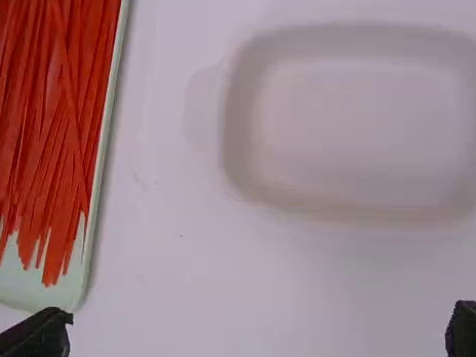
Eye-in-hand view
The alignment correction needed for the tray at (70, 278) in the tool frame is 16.6 cm left and 15.8 cm down.
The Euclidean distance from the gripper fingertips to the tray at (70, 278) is 30.9 cm.
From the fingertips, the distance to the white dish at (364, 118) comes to 23.2 cm.
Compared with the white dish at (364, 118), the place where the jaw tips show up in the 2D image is lower.
